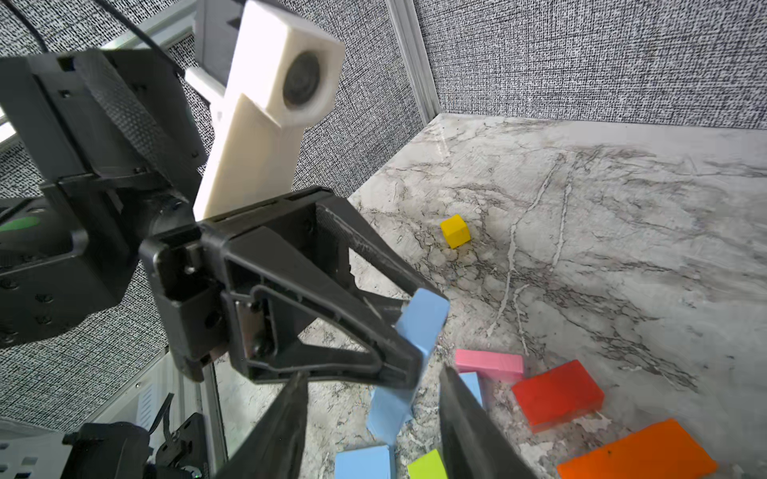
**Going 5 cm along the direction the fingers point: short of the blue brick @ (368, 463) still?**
yes

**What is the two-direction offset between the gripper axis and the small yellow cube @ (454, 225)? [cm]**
11.6 cm right and 8.1 cm down

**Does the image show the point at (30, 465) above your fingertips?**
no

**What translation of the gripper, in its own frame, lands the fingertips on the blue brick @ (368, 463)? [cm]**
0.6 cm left, 21.7 cm down and 7.8 cm forward

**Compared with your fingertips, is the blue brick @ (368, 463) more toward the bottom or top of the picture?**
bottom

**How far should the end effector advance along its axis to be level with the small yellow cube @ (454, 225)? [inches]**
11.7 in

